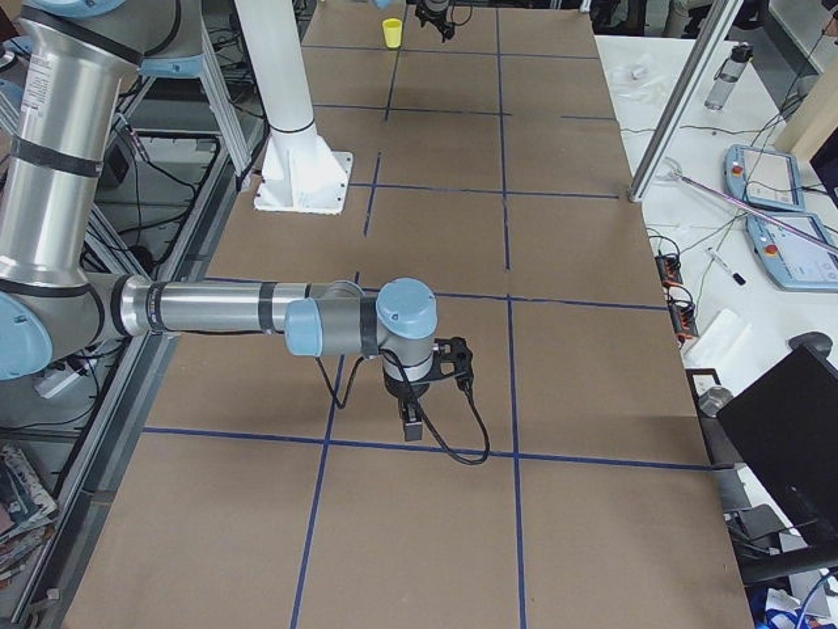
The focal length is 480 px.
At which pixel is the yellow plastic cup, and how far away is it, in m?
(393, 26), 1.924 m
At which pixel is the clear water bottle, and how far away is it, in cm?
(731, 68), 180.8 cm
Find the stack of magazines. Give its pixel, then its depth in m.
(29, 510), 1.526 m
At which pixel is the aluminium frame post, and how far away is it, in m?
(712, 42), 1.046 m
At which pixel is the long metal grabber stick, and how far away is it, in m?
(672, 169), 1.689 m
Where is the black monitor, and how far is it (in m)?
(783, 423), 0.826 m
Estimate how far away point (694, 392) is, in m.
1.11
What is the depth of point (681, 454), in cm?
100.7
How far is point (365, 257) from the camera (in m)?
1.32
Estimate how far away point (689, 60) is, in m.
1.11
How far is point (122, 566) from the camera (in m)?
0.89
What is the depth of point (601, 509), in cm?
94.7
